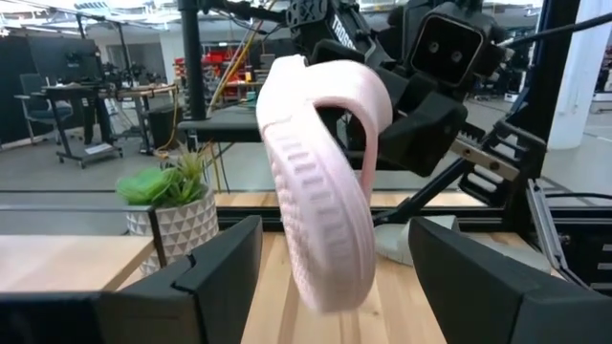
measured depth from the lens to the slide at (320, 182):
0.119 m.
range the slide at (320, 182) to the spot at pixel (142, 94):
4.746 m.
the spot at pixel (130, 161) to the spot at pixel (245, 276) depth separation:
3.689 m.
